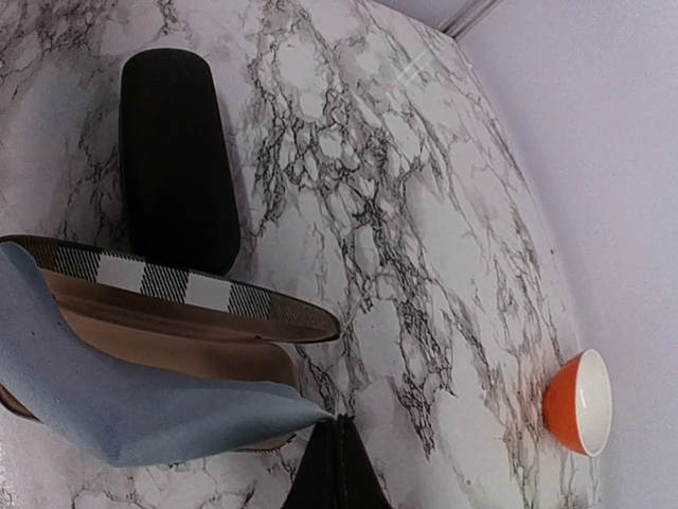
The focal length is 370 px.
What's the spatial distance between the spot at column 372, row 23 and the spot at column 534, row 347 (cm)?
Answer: A string stretched from the spot at column 372, row 23 to the spot at column 534, row 347 would measure 44.6 cm.
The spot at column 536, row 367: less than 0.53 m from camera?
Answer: yes
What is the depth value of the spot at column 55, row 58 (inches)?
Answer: The range from the camera to the spot at column 55, row 58 is 7.5 in.
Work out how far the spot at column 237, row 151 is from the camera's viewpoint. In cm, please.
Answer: The spot at column 237, row 151 has a depth from the camera of 24.5 cm.
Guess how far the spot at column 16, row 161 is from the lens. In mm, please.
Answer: The distance from the camera to the spot at column 16, row 161 is 160 mm.
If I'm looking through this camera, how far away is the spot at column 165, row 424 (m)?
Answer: The distance from the camera to the spot at column 165, row 424 is 0.080 m.
